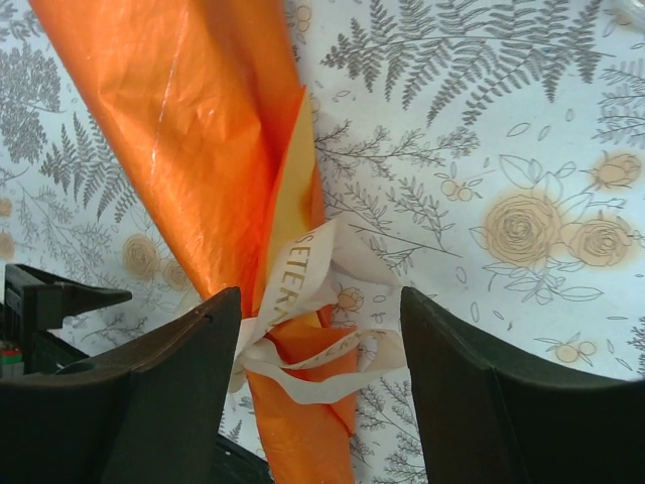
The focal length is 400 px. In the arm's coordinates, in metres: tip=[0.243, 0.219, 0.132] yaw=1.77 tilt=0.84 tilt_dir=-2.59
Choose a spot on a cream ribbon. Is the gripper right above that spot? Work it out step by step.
Cream ribbon: pixel (298, 287)
Going straight down, the gripper lands at: (386, 259)
Offset right in the picture ~ -0.017 m
Offset up in the picture ~ -0.002 m
Picture right, in the arm's axes = (cos(yaw), sin(yaw)) = (cos(1.77), sin(1.77)) = (-0.198, 0.980)
Picture up, in the arm's axes = (-sin(yaw), cos(yaw)) = (-0.980, -0.198)
Move = offset right * picture right + offset up * picture up = -0.017 * (-0.198, 0.980) + (-0.002) * (-0.980, -0.198) = (0.005, -0.016) m
Target = tip + move = (0.243, 0.219) + (0.005, -0.016) = (0.248, 0.203) m
Distance to move = sqrt(0.005**2 + (-0.016)**2) = 0.017 m
Lined up (within 0.02 m)? 0.017 < 0.02, so yes
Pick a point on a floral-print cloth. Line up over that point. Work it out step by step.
Floral-print cloth: pixel (480, 125)
Going straight down, the gripper lands at: (386, 259)
Offset right in the picture ~ 0.055 m
Offset up in the picture ~ 0.083 m
Picture right, in the arm's axes = (cos(yaw), sin(yaw)) = (cos(1.77), sin(1.77)) = (-0.198, 0.980)
Picture up, in the arm's axes = (-sin(yaw), cos(yaw)) = (-0.980, -0.198)
Move = offset right * picture right + offset up * picture up = 0.055 * (-0.198, 0.980) + 0.083 * (-0.980, -0.198) = (-0.092, 0.037) m
Target = tip + move = (0.243, 0.219) + (-0.092, 0.037) = (0.151, 0.256) m
Distance to move = sqrt((-0.092)**2 + 0.037**2) = 0.099 m
Lined up to begin with (within 0.02 m)? 0.099 >= 0.02, so no
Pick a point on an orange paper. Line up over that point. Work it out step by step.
Orange paper: pixel (188, 86)
Going straight down, the gripper lands at: (386, 259)
Offset right in the picture ~ -0.069 m
Offset up in the picture ~ 0.088 m
Picture right, in the arm's axes = (cos(yaw), sin(yaw)) = (cos(1.77), sin(1.77)) = (-0.198, 0.980)
Picture up, in the arm's axes = (-sin(yaw), cos(yaw)) = (-0.980, -0.198)
Move = offset right * picture right + offset up * picture up = -0.069 * (-0.198, 0.980) + 0.088 * (-0.980, -0.198) = (-0.073, -0.085) m
Target = tip + move = (0.243, 0.219) + (-0.073, -0.085) = (0.170, 0.134) m
Distance to move = sqrt((-0.073)**2 + (-0.085)**2) = 0.112 m
Lined up to begin with (within 0.02 m)? 0.112 >= 0.02, so no
